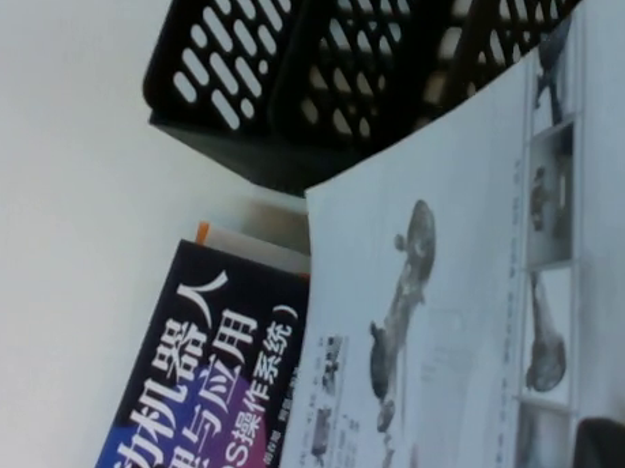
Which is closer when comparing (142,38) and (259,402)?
(259,402)

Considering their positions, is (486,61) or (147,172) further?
(147,172)

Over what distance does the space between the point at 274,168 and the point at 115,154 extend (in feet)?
0.566

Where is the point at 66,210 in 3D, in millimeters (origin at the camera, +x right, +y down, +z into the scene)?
(-155, -15, 532)

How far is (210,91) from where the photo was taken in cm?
39.9

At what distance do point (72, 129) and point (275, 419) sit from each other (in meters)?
0.283

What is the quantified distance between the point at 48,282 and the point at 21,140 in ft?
0.376

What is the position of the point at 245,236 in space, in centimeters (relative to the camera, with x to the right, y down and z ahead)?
(-3.2, 0.1, 40.2)

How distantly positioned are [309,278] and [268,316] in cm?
2.6

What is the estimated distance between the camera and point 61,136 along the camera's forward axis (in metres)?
0.554

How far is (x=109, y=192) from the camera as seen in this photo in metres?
0.512

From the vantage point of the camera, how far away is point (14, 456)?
0.502 m

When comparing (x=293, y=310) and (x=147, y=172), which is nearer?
(x=293, y=310)

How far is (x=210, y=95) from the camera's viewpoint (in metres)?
0.400

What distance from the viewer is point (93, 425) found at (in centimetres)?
47.1

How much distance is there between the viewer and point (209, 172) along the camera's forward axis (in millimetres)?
467

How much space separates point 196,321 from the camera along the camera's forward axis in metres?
0.392

